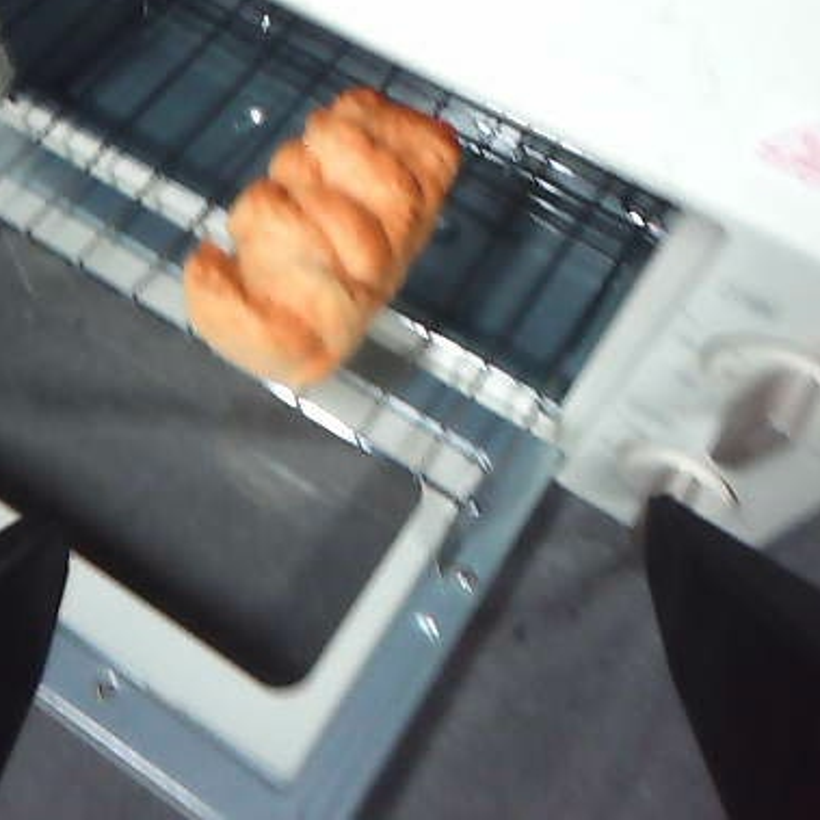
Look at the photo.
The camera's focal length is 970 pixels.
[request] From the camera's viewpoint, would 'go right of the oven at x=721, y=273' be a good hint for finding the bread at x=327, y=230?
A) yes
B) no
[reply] B) no
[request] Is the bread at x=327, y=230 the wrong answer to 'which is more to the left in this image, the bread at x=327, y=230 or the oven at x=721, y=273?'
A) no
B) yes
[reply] A) no
